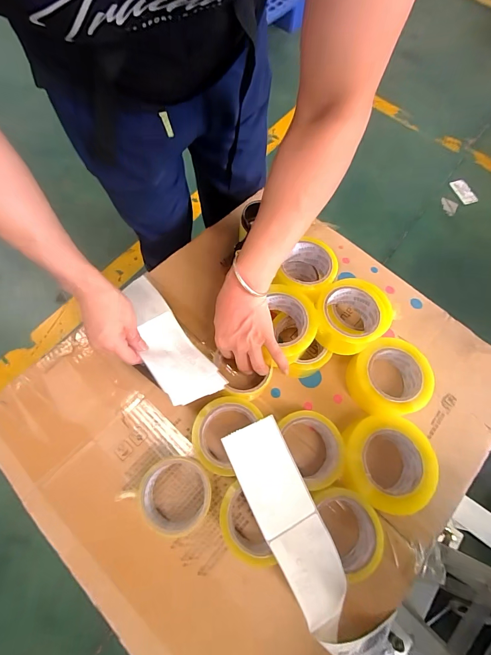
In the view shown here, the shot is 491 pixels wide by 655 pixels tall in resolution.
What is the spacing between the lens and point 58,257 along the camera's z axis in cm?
37.2

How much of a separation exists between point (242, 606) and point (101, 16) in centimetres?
62.3

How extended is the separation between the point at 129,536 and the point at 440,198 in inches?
64.91

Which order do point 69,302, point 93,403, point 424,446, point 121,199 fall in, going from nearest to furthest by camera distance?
point 424,446 → point 93,403 → point 121,199 → point 69,302

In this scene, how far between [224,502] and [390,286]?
471 mm

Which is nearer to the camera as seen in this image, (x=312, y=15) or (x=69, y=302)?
(x=312, y=15)

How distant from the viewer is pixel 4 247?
1289mm

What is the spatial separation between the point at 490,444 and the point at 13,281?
156.7cm

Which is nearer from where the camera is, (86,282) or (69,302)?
(86,282)

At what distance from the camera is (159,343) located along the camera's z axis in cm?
47.9

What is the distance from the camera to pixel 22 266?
1306 mm

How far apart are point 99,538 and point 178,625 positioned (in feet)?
0.48

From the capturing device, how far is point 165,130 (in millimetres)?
484

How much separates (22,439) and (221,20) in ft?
2.02

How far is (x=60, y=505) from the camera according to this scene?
0.44m

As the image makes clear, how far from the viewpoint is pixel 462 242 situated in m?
1.32

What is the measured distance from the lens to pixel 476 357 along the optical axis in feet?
1.83

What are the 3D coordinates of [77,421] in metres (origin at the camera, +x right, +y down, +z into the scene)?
(-0.257, 0.143, 0.485)

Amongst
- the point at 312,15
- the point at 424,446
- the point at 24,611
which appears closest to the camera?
the point at 312,15

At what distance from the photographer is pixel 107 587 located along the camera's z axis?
40.5 cm

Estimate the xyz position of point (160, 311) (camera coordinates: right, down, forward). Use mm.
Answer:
(-135, -26, 505)

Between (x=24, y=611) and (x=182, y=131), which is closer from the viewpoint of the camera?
(x=182, y=131)

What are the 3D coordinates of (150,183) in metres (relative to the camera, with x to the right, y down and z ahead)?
(-0.159, -0.242, 0.534)
